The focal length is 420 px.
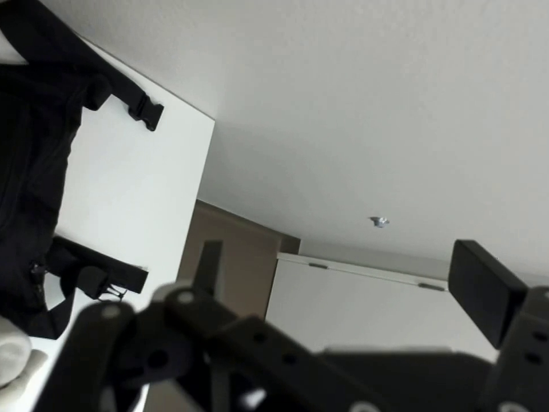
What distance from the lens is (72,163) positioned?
22.89 inches

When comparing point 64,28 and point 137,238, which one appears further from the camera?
point 137,238

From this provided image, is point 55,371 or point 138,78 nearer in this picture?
point 55,371

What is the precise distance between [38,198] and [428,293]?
200.8 cm

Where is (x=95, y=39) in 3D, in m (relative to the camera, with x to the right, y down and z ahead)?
(-0.254, -0.236, 0.584)

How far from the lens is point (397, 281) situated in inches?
88.63

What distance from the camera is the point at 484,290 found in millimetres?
138

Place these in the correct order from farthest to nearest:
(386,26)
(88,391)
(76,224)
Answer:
(76,224)
(386,26)
(88,391)

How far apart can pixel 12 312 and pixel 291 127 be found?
1.686 ft

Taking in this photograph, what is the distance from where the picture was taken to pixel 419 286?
85.54 inches

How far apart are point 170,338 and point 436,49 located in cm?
45.1

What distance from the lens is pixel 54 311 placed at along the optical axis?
1.803ft

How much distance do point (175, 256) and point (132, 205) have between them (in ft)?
0.42

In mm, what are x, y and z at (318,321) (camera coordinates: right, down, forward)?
(258, 683, 2497)

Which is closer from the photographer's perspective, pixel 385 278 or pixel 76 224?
pixel 76 224

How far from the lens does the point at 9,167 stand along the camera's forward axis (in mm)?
435

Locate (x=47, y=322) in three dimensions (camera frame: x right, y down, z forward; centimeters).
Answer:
(-28.5, 14.6, 51.4)

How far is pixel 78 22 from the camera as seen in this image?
0.55m

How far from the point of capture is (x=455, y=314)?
2.03 meters

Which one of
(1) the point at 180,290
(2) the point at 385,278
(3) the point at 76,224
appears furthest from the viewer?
(2) the point at 385,278

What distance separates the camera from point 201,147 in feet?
2.56

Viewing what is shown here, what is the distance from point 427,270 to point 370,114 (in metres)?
1.68

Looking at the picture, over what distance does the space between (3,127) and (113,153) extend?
7.78 inches
